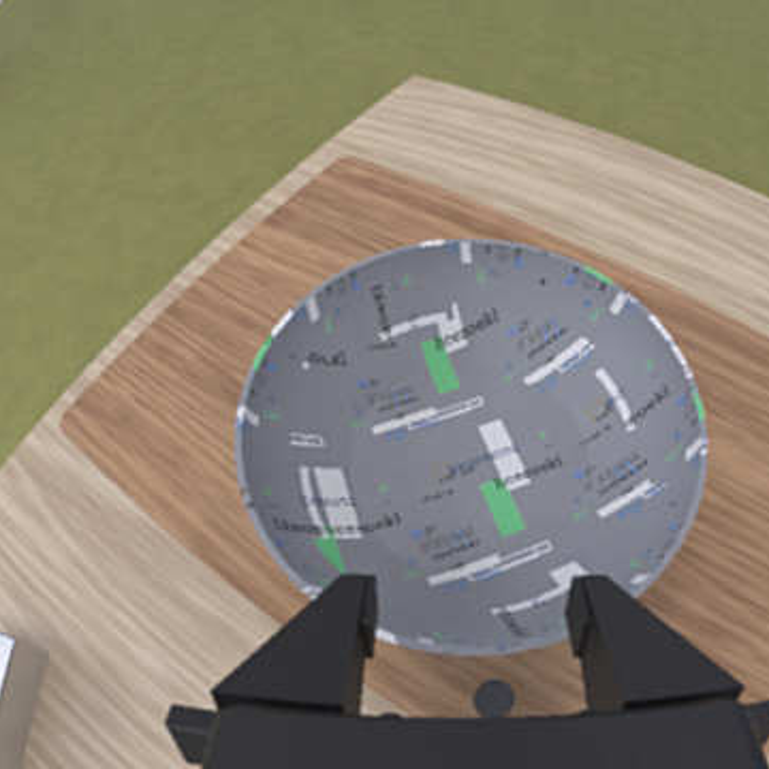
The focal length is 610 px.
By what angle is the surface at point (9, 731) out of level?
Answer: Roughly 90 deg
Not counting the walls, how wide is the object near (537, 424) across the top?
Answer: Roughly 201 millimetres
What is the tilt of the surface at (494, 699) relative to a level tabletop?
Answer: Roughly 0 deg
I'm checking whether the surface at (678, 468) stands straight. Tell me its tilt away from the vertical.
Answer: Roughly 28 deg
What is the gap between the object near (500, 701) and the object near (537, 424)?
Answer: Roughly 24 millimetres
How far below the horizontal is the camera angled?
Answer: Roughly 56 deg
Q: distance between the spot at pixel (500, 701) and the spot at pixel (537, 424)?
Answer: Roughly 141 millimetres
